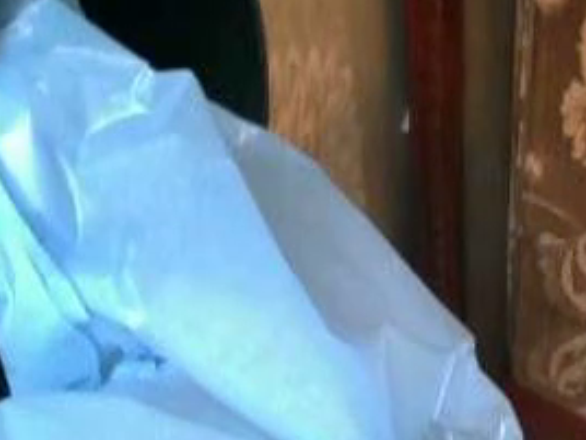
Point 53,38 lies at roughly 0.271 m from the camera.
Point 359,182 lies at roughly 1.090 m from the camera.
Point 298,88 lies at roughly 0.904 m from the camera.
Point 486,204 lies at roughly 1.015 m from the camera.
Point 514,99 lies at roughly 0.813 m from the camera.
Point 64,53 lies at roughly 0.267 m from the camera.
